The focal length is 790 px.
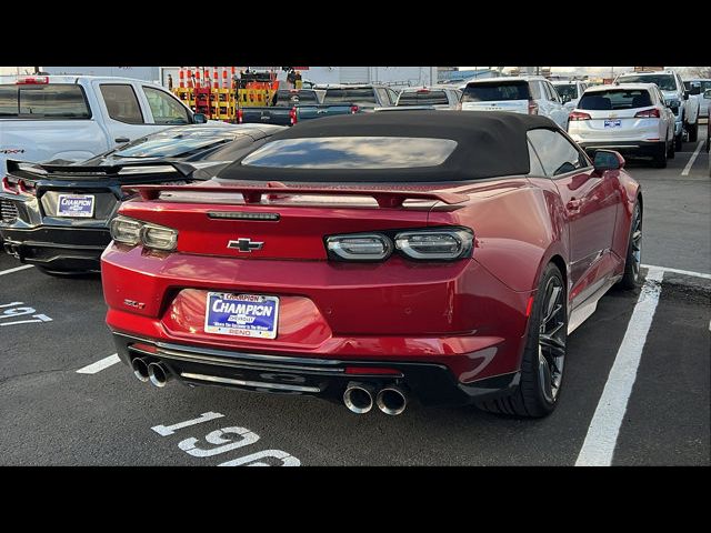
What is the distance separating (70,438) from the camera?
370cm

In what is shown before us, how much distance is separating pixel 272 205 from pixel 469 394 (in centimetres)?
110

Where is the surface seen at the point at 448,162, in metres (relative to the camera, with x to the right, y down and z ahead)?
(0.44, -0.50, 3.79)

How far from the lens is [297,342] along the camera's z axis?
3.14 m

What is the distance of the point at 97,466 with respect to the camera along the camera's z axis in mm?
3377

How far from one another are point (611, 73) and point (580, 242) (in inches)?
2398

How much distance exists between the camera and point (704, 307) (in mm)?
5613

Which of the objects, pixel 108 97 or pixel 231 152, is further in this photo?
pixel 108 97

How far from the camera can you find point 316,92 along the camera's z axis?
2217 cm

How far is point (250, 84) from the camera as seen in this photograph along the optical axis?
27594 mm

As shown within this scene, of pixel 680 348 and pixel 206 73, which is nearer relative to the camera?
pixel 680 348

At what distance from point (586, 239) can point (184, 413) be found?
2451mm

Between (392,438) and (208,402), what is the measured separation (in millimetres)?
1054

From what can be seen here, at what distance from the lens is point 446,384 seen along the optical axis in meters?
3.12

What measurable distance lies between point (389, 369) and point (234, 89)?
2543cm

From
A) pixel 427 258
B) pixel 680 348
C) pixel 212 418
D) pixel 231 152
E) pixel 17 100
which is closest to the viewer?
pixel 427 258

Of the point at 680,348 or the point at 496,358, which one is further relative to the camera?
the point at 680,348

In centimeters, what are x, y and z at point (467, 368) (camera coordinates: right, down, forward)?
(44, 40, 313)

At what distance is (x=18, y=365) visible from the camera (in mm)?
4809

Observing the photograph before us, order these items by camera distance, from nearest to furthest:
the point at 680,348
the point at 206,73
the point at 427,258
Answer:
the point at 427,258 → the point at 680,348 → the point at 206,73

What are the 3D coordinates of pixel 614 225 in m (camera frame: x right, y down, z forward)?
(1.73, -0.27, 5.31)

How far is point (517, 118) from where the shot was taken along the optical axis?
452 cm

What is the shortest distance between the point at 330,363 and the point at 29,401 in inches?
79.3
